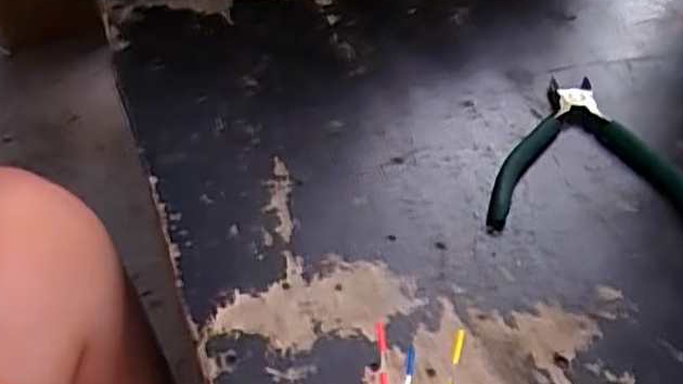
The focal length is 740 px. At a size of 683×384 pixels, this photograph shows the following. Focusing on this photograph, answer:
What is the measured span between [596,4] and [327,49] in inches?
9.05

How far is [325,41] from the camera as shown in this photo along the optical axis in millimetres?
541

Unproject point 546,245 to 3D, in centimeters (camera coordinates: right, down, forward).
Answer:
(11.9, 3.1, 42.3)

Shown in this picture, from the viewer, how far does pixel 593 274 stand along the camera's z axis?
1.344 feet

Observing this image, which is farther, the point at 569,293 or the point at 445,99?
the point at 445,99

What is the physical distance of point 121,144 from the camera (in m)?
1.30

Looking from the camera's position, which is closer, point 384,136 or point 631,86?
point 384,136

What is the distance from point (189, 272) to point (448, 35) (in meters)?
0.28

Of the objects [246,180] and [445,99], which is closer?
[246,180]

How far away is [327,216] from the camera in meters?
0.43

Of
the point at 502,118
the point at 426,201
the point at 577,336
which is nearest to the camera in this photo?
the point at 577,336

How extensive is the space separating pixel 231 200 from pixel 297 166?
0.154 ft

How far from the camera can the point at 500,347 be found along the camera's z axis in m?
0.37

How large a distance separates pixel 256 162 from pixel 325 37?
0.454ft

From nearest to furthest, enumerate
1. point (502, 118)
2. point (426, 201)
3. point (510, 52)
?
1. point (426, 201)
2. point (502, 118)
3. point (510, 52)

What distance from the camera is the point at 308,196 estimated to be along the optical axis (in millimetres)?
435

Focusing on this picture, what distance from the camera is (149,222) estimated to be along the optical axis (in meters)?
1.17

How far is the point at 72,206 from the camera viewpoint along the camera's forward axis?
41.0cm

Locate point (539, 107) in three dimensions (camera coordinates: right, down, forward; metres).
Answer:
(0.136, -0.058, 0.502)

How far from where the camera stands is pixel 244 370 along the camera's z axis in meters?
0.36

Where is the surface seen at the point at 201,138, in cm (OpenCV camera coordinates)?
(-9.0, -3.4, 47.1)

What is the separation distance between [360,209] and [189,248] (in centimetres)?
10.0

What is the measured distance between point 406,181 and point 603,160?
13.1cm
